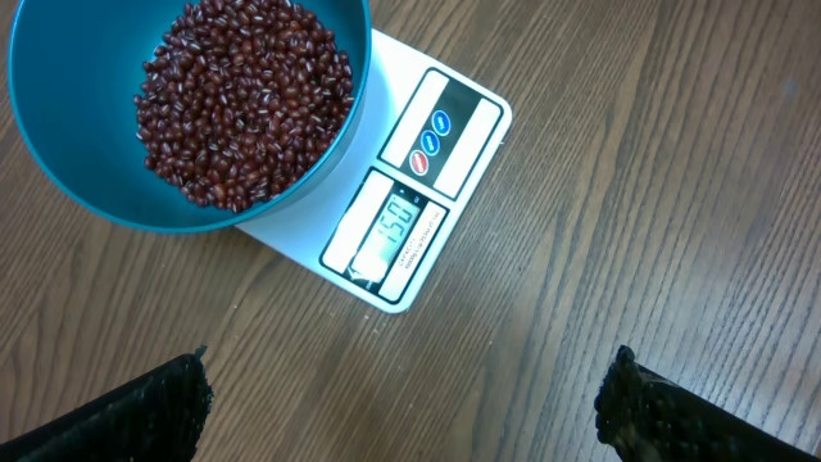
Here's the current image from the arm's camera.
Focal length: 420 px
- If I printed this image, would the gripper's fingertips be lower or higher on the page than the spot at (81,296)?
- lower
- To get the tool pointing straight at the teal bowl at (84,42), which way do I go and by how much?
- left: 17.0 centimetres, then up: 6.6 centimetres
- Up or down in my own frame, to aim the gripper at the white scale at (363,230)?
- down
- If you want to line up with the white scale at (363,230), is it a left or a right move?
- left
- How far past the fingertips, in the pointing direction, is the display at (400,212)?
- ~16.3 centimetres
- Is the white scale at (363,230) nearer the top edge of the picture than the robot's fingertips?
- yes
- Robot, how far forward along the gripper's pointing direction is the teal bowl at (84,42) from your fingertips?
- ~16.3 centimetres
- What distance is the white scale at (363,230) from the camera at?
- ~25.4 centimetres
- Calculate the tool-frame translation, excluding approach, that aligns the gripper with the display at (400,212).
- left: 0.7 centimetres, then down: 2.9 centimetres
